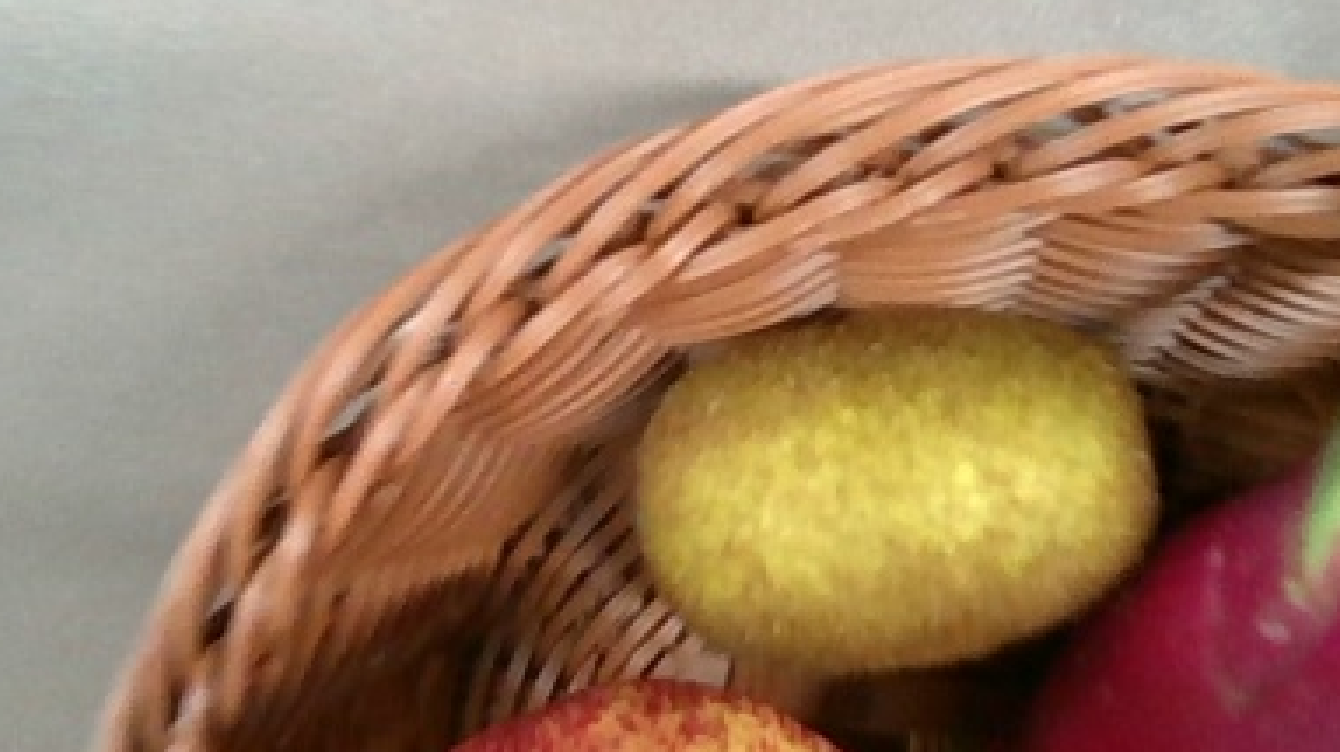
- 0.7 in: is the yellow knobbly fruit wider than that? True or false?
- true
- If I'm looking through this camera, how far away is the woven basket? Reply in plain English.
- Approximately 6.0 in.
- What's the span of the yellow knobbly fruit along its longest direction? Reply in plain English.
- 2.5 in, roughly.
